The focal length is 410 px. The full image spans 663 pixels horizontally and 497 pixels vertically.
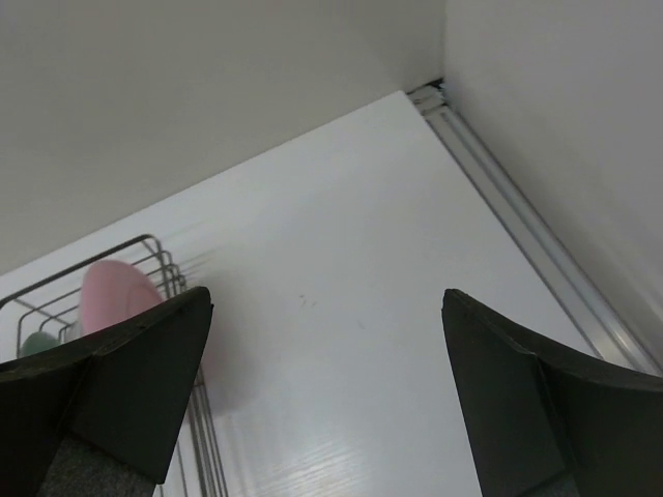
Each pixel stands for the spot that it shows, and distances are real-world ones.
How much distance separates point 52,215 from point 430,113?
648mm

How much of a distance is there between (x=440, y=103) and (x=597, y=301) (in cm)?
40.7

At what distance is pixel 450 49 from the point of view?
659mm

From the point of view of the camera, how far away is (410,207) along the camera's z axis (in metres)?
0.603

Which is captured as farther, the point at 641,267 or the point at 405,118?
the point at 405,118

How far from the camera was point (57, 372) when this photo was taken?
0.072 metres

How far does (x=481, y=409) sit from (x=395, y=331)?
1.389 ft

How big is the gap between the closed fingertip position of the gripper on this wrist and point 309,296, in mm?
425

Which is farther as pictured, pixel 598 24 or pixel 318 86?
pixel 318 86

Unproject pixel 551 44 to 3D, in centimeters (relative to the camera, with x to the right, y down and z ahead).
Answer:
(22.6, -21.5, 43.0)

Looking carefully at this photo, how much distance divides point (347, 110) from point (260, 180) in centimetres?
19.5

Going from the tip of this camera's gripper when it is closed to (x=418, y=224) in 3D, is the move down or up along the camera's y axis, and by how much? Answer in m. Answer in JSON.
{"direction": "up", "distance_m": 0.050}

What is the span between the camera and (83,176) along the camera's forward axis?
61.6 cm

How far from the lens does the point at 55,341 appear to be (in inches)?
21.40

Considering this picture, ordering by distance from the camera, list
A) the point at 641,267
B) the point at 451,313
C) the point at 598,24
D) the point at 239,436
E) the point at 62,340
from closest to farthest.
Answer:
the point at 451,313
the point at 598,24
the point at 641,267
the point at 239,436
the point at 62,340

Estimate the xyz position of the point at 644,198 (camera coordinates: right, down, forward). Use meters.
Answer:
(0.301, -0.047, 0.397)

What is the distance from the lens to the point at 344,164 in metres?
0.667

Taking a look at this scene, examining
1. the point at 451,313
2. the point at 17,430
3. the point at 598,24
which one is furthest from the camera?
the point at 598,24

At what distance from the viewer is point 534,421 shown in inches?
3.07

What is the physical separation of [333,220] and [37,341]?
41.4 centimetres

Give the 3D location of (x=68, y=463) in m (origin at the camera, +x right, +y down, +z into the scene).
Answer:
(-0.049, 0.040, 0.073)

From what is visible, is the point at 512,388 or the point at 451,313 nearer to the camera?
the point at 512,388

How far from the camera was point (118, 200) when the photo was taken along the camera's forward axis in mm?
679

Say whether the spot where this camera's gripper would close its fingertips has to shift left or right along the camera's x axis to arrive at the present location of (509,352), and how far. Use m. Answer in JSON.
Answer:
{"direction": "right", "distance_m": 0.043}

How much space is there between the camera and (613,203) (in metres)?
0.442

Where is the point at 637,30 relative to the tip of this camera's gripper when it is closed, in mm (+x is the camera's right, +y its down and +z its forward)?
(250, -196, 181)
